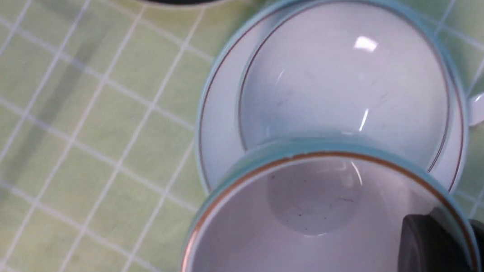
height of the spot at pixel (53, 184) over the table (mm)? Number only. 0
